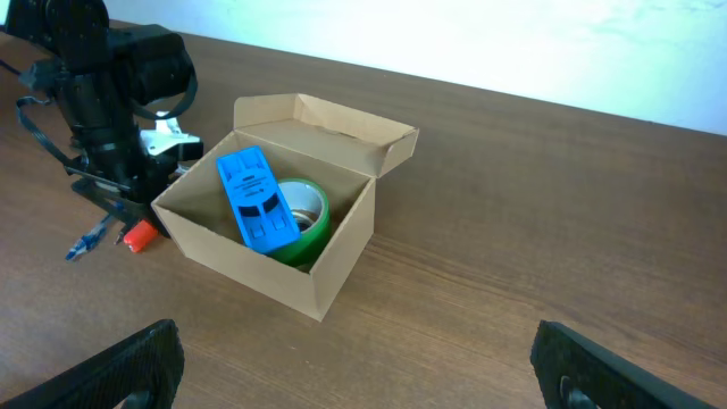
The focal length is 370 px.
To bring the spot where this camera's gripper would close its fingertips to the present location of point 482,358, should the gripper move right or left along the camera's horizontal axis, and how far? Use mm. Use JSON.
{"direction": "right", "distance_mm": 124}

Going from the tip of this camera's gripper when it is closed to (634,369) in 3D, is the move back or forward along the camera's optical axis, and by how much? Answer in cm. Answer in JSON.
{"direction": "back", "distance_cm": 2.7}

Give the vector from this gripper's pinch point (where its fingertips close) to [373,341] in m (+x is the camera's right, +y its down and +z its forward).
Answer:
(0.014, 0.110, 0.290)

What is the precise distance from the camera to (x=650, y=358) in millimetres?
372

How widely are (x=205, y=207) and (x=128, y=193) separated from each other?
84 millimetres

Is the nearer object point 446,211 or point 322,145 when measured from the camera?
point 322,145

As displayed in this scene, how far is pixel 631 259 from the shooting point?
44.7cm

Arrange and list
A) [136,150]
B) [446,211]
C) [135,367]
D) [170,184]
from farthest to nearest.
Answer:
[446,211] → [170,184] → [136,150] → [135,367]

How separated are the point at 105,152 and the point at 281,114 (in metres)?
0.23

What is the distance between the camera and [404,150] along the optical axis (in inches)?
18.21

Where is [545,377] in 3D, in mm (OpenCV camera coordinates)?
(46, 43, 90)

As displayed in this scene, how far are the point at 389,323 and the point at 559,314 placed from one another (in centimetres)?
18.9

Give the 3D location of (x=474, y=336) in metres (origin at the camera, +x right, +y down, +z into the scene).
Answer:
(0.120, 0.141, 0.387)

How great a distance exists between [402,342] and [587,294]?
222mm

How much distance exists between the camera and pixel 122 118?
0.37 m

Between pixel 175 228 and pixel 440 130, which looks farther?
pixel 440 130

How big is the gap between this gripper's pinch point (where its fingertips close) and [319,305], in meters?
0.29

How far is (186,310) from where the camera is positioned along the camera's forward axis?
0.41m

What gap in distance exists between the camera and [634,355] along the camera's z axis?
374mm

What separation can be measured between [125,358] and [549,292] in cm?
44.1

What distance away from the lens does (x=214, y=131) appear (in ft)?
2.01

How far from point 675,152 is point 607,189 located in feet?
0.53

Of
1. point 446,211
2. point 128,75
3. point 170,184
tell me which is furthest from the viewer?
point 446,211

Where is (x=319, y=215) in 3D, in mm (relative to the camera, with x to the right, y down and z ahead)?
(-46, 14, 423)

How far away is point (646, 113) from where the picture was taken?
62.0 cm

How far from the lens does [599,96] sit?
2.063ft

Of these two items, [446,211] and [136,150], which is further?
[446,211]
